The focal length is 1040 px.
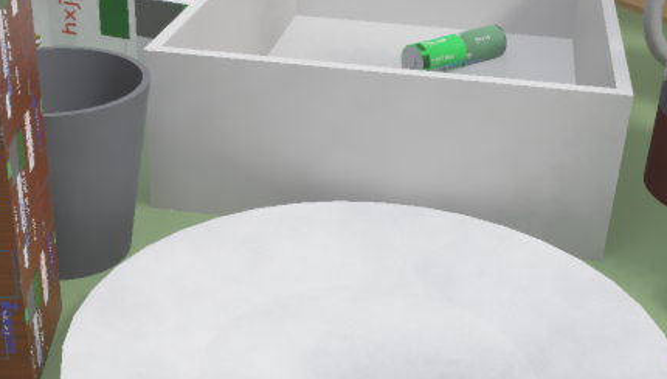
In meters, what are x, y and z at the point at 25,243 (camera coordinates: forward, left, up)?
(0.331, 0.099, -0.017)

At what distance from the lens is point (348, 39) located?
2.254 ft

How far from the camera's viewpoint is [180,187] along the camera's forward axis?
0.465 m

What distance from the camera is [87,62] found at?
1.432 ft

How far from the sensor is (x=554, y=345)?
14.69 inches

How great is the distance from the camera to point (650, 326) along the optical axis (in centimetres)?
36.7

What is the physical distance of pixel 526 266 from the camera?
41.0 cm

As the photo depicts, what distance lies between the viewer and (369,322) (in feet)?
1.275

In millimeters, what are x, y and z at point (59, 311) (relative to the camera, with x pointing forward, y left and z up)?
(388, 103, -46)

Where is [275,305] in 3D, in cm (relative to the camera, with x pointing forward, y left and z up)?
(39.6, 2.2, -4.4)

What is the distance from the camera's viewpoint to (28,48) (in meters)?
0.336

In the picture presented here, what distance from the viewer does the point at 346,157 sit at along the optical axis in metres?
0.444
